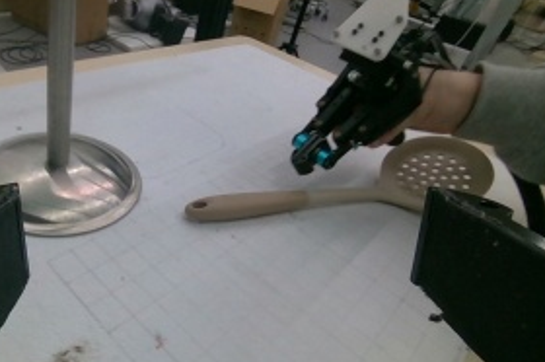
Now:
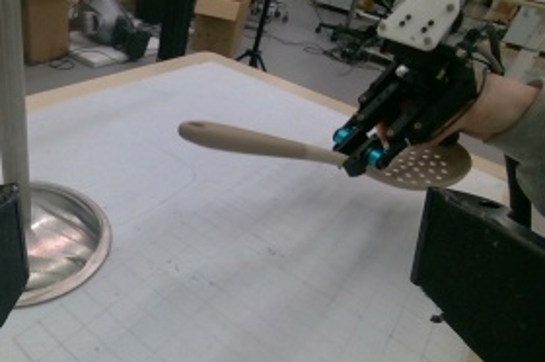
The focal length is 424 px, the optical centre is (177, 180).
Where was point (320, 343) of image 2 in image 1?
[332, 297]
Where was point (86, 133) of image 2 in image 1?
[123, 97]
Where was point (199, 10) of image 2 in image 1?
[238, 2]
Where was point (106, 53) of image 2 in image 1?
[142, 39]
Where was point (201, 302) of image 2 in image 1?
[222, 250]
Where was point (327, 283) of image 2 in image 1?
[345, 248]
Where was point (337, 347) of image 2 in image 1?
[349, 303]
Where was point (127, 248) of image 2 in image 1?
[155, 198]
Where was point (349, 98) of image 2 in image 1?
hidden
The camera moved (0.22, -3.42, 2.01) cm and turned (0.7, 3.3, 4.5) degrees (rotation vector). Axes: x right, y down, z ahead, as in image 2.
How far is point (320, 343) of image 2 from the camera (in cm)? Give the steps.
Same point in image 1: (332, 297)
Lens distortion: small
Without the rotation = (332, 297) rotated by (-0.7, -3.3, -4.5) degrees = (314, 289)
Parallax in y = 289 - 343 = -54 px
Pixels from centre = 289 - 180 = 109 px
Depth = (focal length * move down - pixels from centre * move ahead) / parallax = (424 * (-3.42) - 109 * 2.01) / (-54) = (-1450.08 - 219.09) / (-54) = -1669.17 / (-54) = 30.9 cm
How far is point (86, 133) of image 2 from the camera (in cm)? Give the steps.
Same point in image 1: (123, 97)
Lens distortion: small
Without the rotation = (123, 97) rotated by (-0.7, -3.3, -4.5) degrees = (92, 107)
Parallax in y = 107 - 133 = -26 px
Pixels from centre = 107 - 180 = -73 px
Depth = (focal length * move down - pixels from centre * move ahead) / parallax = (424 * (-3.42) - (-73) * 2.01) / (-26) = (-1450.08 - (-146.73)) / (-26) = -1303.35 / (-26) = 50.1 cm
